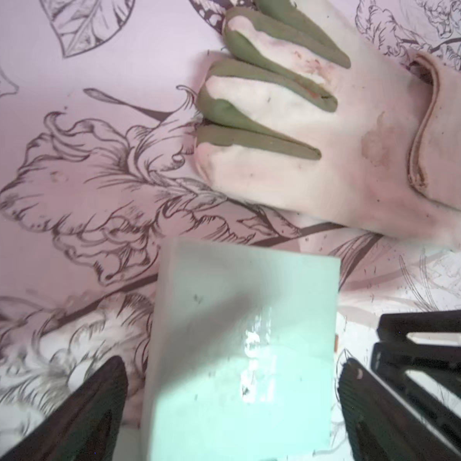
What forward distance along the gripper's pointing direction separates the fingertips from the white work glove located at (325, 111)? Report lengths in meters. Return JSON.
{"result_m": 0.123}
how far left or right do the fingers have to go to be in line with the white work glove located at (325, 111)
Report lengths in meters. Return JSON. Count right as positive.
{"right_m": 0.060}
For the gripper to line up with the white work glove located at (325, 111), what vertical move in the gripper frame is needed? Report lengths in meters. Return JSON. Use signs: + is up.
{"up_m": 0.075}
